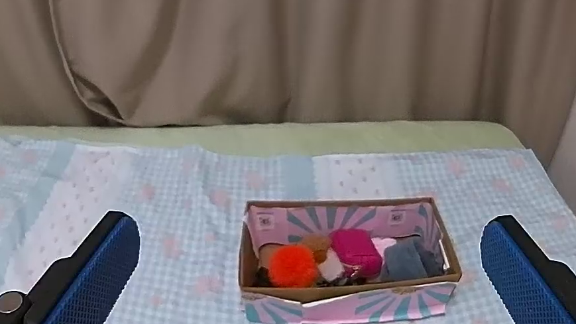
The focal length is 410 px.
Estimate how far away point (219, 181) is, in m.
0.825
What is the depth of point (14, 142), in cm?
87.9
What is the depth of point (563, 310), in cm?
6.5
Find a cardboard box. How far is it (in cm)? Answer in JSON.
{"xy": [272, 222], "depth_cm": 66.7}
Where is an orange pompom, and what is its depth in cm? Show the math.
Pixel: (291, 268)
Edge pixels: (268, 266), (316, 266)
Size in the image = 316 - 268 = 48 px
Real size ~ 7.0 cm
Depth = focal length * real size / size in the image = 410 * 7.0 / 48 = 59.8 cm
